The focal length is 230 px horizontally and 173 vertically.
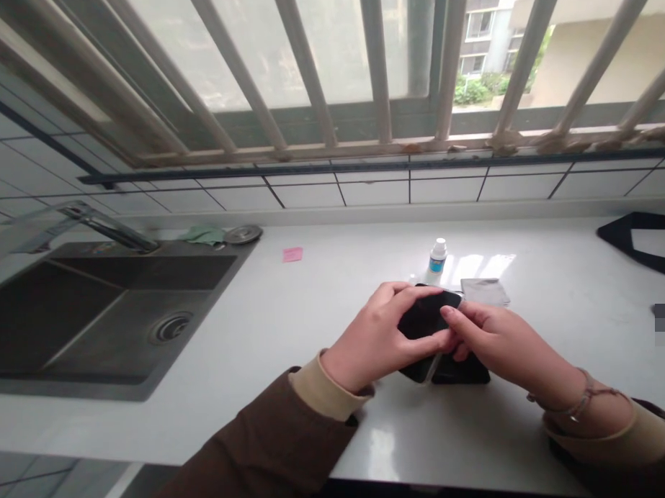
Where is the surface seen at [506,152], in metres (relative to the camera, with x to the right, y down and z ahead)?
(0.301, -0.228, 0.348)

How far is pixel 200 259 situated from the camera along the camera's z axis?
66.1 centimetres

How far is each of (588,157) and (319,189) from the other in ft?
1.706

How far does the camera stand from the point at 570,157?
12.88 inches

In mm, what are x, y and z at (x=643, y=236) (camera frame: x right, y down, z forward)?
(564, -33, 304)

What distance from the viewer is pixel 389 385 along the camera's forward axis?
0.285 meters

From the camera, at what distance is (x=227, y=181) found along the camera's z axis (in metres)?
0.563

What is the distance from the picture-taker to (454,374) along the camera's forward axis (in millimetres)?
260

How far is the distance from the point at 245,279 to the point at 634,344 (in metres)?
0.804

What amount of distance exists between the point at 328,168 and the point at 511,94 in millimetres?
335

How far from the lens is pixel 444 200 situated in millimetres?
470

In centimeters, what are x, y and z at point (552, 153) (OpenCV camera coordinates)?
(38.1, -22.5, 32.8)

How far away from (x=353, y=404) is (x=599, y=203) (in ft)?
2.134

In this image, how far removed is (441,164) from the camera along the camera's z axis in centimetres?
39.9

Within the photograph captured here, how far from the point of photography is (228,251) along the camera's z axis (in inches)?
23.99

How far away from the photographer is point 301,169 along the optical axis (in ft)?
1.601

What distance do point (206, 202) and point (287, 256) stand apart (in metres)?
0.271
